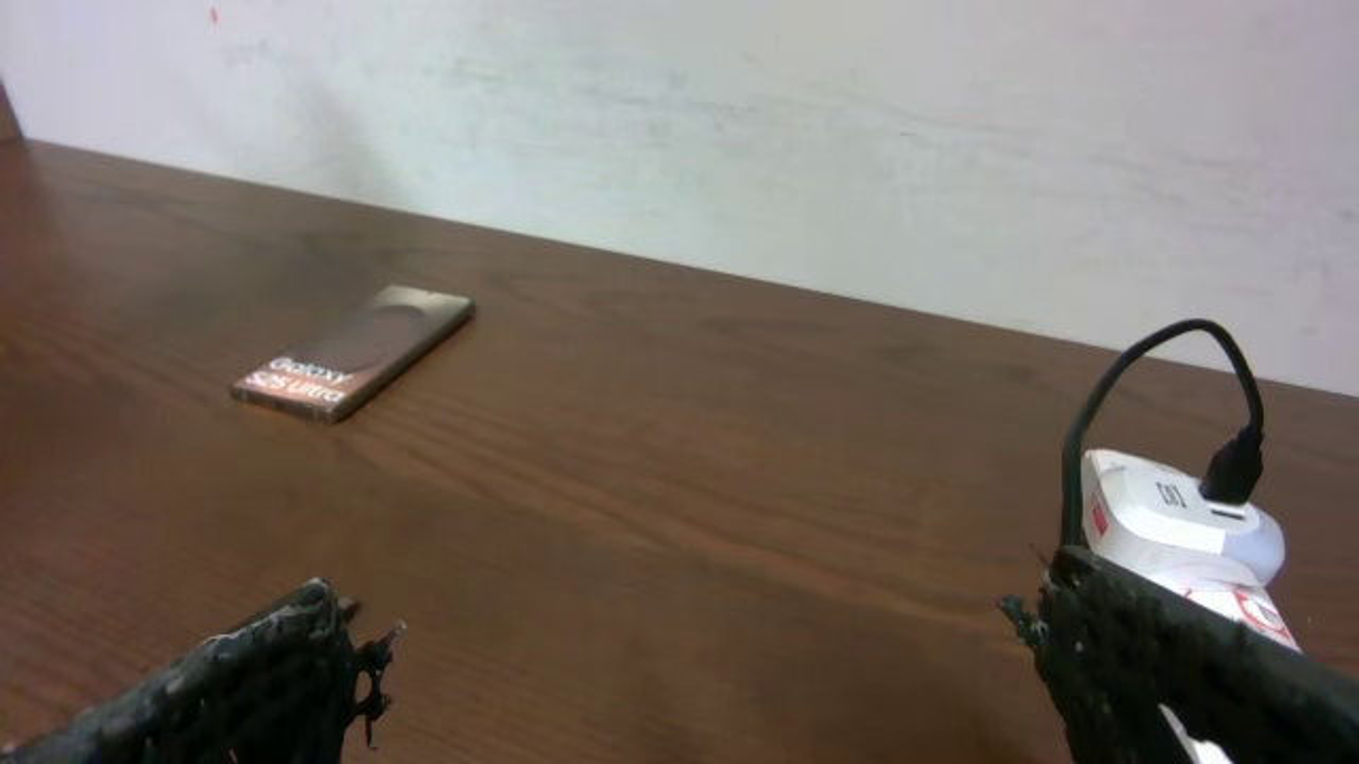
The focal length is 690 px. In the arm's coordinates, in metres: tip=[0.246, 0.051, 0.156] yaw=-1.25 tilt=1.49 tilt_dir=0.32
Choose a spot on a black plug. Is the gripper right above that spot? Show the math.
Black plug: pixel (1239, 463)
Going straight down, the gripper lands: below the picture
Offset right in the picture ≈ 0.247 m
Offset up in the picture ≈ 0.173 m
Picture right, in the arm's axes = (cos(yaw), sin(yaw)) = (cos(-1.25), sin(-1.25)) = (0.315, -0.949)
Picture up, in the arm's axes = (-sin(yaw), cos(yaw)) = (0.949, 0.315)
Move = offset right × picture right + offset up × picture up = 0.247 × (0.315, -0.949) + 0.173 × (0.949, 0.315) = (0.242, -0.180) m
New position = tip + move = (0.246, 0.051) + (0.242, -0.180) = (0.488, -0.129) m
Distance to move = √(0.242² + (-0.180)²) = 0.302 m
Lined up (within 0.02 m)? 0.302 ≥ 0.02, so no
